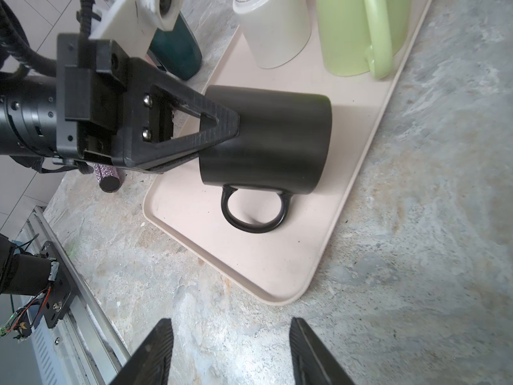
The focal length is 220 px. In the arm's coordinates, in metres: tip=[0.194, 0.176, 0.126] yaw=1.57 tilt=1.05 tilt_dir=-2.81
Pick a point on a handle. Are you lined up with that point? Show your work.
Handle: pixel (256, 229)
Going straight down, the gripper lands at: (295, 330)
Error right in the picture ≈ -0.022 m
Error up in the picture ≈ 0.085 m
Picture right, in the arm's axes = (cos(yaw), sin(yaw)) = (cos(1.57), sin(1.57)) = (0.001, 1.000)
Picture up, in the arm's axes = (-sin(yaw), cos(yaw)) = (-1.000, 0.001)
Move = error right × picture right + error up × picture up = -0.022 × (0.001, 1.000) + 0.085 × (-1.000, 0.001) = (-0.085, -0.022) m
Target = tip + move = (0.194, 0.176) + (-0.085, -0.022) = (0.109, 0.154) m
Distance to move = √((-0.085)² + (-0.022)²) = 0.088 m
Lined up (within 0.02 m)? 0.088 ≥ 0.02, so no
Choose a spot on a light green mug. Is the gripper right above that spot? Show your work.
Light green mug: pixel (361, 27)
Going straight down, the gripper lands at: (295, 330)
Error right in the picture ≈ 0.111 m
Error up in the picture ≈ 0.230 m
Picture right, in the arm's axes = (cos(yaw), sin(yaw)) = (cos(1.57), sin(1.57)) = (0.001, 1.000)
Picture up, in the arm's axes = (-sin(yaw), cos(yaw)) = (-1.000, 0.001)
Move = error right × picture right + error up × picture up = 0.111 × (0.001, 1.000) + 0.230 × (-1.000, 0.001) = (-0.230, 0.111) m
Target = tip + move = (0.194, 0.176) + (-0.230, 0.111) = (-0.036, 0.287) m
Distance to move = √((-0.230)² + 0.111²) = 0.255 m
Lined up (within 0.02 m)? 0.255 ≥ 0.02, so no
